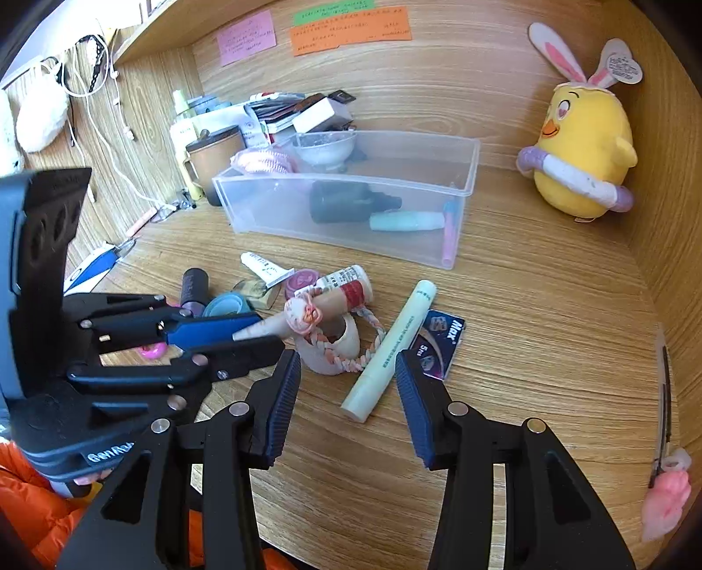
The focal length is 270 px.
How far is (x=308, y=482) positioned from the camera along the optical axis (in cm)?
11.5

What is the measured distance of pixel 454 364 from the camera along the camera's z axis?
0.501 ft

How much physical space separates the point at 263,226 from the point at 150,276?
0.551 ft

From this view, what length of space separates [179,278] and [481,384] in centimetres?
30.3

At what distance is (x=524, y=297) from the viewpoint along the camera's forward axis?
0.178 meters

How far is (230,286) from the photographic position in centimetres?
23.7

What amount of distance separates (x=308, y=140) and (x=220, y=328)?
1.046 ft

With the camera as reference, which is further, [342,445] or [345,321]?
[345,321]

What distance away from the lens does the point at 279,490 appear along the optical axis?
112mm

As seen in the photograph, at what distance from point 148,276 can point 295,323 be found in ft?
0.900

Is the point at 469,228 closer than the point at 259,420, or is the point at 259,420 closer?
the point at 259,420

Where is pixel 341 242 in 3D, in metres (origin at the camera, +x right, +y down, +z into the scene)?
(-0.004, -0.045, 0.247)

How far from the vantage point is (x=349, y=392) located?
0.151 meters

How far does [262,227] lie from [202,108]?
1.219 feet

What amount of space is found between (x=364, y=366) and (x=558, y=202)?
0.285m

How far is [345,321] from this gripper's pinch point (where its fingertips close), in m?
0.031

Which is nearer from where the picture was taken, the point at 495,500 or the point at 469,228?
the point at 495,500

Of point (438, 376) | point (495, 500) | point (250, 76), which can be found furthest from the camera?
point (250, 76)

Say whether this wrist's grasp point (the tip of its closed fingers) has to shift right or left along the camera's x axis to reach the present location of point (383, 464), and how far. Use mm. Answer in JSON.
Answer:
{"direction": "right", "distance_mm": 18}

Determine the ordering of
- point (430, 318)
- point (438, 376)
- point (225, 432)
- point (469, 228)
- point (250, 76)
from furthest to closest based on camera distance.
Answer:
1. point (250, 76)
2. point (469, 228)
3. point (430, 318)
4. point (438, 376)
5. point (225, 432)

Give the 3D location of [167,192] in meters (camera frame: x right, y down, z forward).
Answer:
(-0.377, -0.208, 0.456)

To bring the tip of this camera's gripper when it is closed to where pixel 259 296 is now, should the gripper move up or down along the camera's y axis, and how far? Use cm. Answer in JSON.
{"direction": "up", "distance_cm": 3.3}

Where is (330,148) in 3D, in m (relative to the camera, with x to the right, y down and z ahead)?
(-0.022, -0.203, 0.348)

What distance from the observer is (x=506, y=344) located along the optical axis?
15.4 cm

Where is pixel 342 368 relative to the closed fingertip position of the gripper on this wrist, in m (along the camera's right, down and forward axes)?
(-0.003, 0.009, 0.023)

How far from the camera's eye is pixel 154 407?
0.244 ft

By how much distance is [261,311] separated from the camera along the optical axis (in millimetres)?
207
